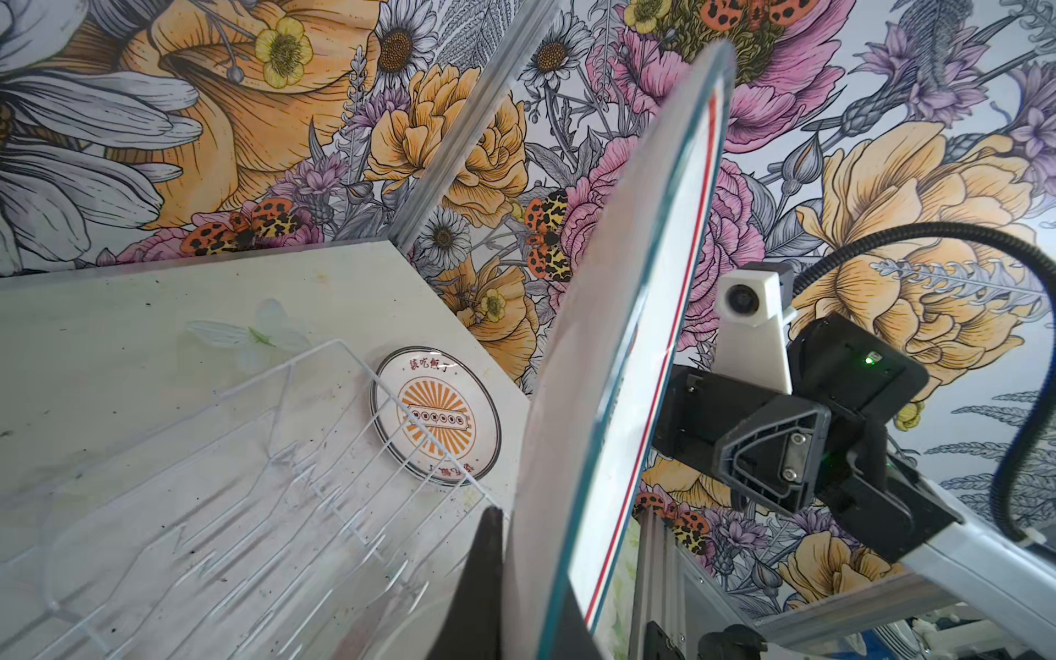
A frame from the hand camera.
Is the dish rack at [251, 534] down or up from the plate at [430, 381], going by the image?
down
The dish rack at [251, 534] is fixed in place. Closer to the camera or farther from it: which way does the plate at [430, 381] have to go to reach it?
closer
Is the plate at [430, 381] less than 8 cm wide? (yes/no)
no
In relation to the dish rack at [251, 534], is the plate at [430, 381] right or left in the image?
right
